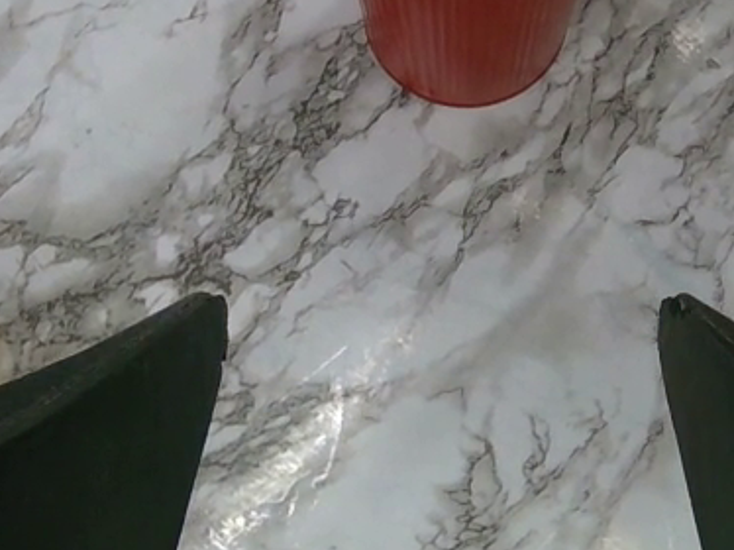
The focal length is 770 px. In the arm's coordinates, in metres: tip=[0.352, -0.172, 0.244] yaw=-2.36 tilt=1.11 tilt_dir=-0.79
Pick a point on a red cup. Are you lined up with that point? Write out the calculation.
Red cup: at (470, 20)
Spot straight below the gripper: (458, 367)
Gap right in the image ≈ 0.006 m
Gap up in the image ≈ 0.124 m
Image right, in the arm's axes = (cos(yaw), sin(yaw)) = (cos(-2.36), sin(-2.36)) = (-0.710, -0.704)
Image up, in the arm's axes = (-sin(yaw), cos(yaw)) = (0.704, -0.710)
Move = gap right × image right + gap up × image up = 0.006 × (-0.710, -0.704) + 0.124 × (0.704, -0.710) = (0.083, -0.092) m
New position = tip + move = (0.352, -0.172) + (0.083, -0.092) = (0.435, -0.264) m
Length of the move = √(0.083² + (-0.092)²) = 0.124 m
Lined up (within 0.02 m)? 0.124 ≥ 0.02, so no
